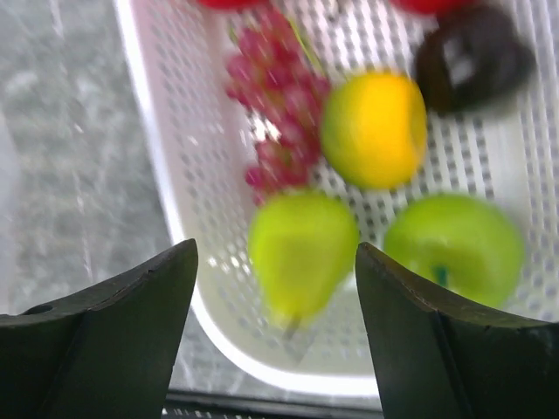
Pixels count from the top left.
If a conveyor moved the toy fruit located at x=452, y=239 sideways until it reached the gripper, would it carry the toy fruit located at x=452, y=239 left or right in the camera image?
left
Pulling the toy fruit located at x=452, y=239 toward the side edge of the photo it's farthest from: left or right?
left
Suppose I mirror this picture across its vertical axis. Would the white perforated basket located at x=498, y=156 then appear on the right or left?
left
